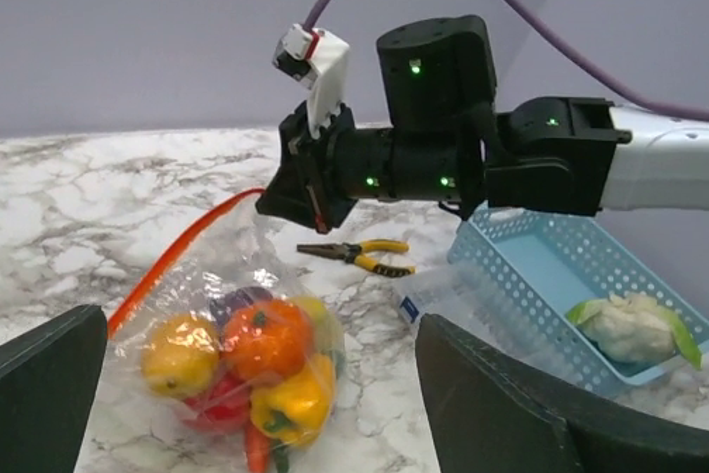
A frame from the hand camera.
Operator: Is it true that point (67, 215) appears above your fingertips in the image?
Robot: Yes.
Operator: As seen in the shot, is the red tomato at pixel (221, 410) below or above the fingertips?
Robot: Below.
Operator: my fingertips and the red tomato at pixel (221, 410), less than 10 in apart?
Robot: No.
